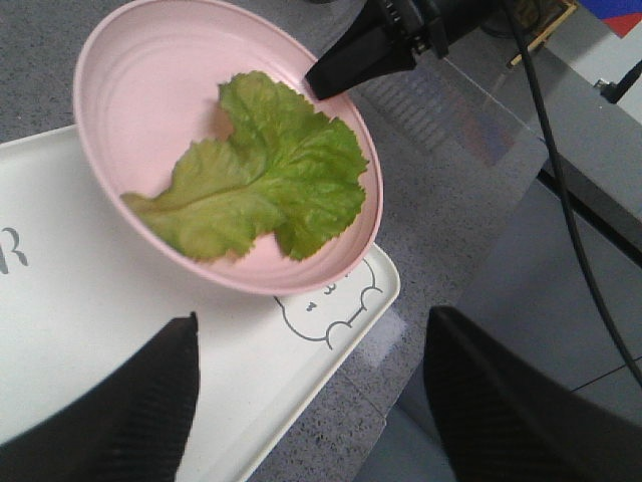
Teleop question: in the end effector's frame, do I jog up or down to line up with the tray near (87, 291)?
Down

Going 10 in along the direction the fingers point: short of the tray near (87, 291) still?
No

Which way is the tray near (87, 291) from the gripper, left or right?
Left

